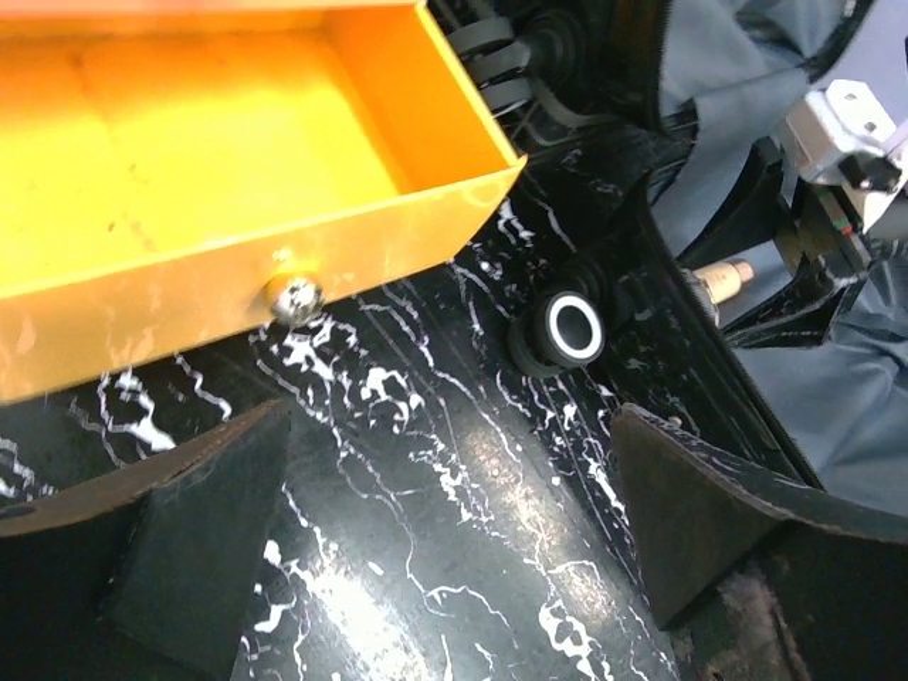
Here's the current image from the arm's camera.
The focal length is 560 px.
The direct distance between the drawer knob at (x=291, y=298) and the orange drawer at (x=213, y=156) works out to 0.108 m.
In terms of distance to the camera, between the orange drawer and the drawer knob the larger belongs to the orange drawer.
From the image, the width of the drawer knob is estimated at 0.021 m.
